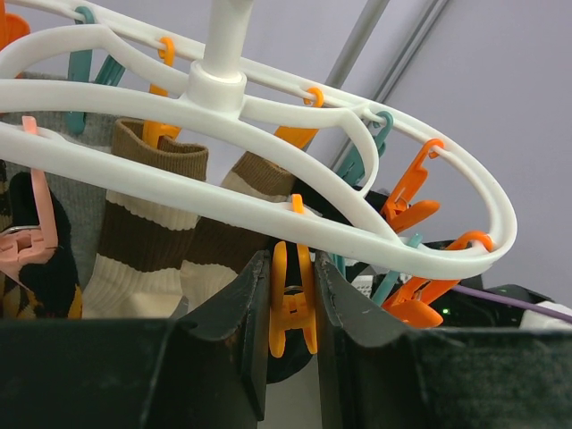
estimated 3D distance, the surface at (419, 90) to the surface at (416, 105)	29 mm.
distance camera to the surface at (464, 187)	689 mm.
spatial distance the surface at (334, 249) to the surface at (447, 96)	689 mm.
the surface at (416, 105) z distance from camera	741 mm.
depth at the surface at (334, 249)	119 mm.
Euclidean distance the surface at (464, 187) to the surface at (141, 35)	659 mm.
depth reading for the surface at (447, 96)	689 mm.
